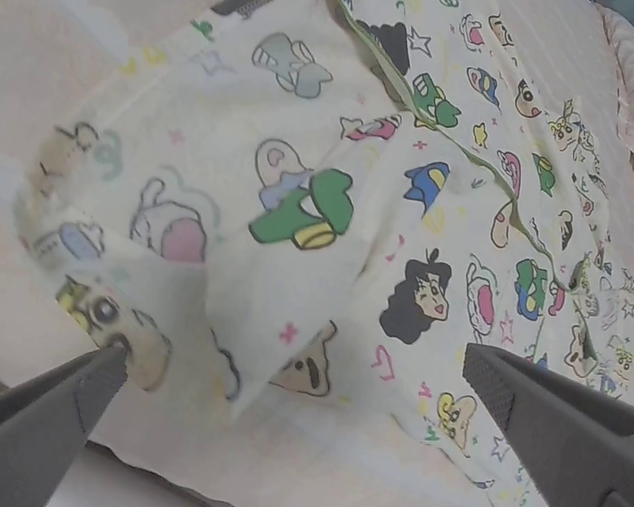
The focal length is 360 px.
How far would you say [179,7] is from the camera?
5.70 inches

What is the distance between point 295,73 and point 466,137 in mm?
142

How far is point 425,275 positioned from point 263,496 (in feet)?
0.496

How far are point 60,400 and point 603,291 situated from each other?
20.73 inches

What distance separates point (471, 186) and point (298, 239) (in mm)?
151

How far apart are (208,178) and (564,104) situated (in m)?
0.496

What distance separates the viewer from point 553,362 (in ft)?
1.004

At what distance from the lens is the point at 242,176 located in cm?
15.7

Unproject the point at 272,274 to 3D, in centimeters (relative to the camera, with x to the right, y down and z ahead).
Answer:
(-1.9, 0.9, 15.3)

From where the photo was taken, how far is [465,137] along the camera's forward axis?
24.6 cm

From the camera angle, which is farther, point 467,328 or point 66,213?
point 467,328

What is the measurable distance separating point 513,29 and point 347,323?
1.401 ft

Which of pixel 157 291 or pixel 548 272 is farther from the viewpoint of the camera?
pixel 548 272

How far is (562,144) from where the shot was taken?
37.7 centimetres

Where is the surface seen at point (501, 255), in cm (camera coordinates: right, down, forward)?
(14.2, 0.5, 26.5)

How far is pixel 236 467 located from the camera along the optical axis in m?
0.160

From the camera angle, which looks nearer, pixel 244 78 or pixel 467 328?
pixel 244 78

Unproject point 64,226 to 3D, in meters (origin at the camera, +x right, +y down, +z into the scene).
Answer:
(-0.095, -0.007, 0.119)

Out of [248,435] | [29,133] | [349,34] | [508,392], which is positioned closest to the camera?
[508,392]

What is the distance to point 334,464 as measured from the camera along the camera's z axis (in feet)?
0.596

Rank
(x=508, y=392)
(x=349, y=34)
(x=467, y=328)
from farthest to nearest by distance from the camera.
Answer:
(x=467, y=328)
(x=349, y=34)
(x=508, y=392)

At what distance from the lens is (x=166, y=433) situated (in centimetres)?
14.5

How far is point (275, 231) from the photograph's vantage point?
15.9 centimetres
